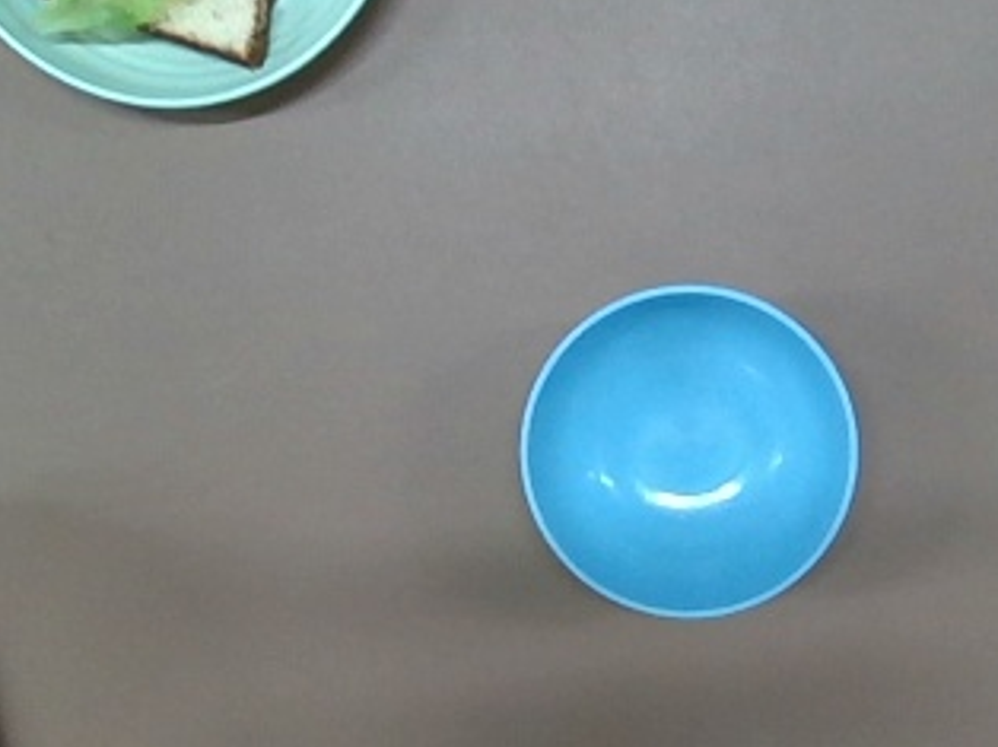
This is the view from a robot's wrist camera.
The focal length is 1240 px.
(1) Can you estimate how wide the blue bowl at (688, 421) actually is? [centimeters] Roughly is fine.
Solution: 14 cm
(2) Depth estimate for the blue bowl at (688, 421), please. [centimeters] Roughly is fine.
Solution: 53 cm
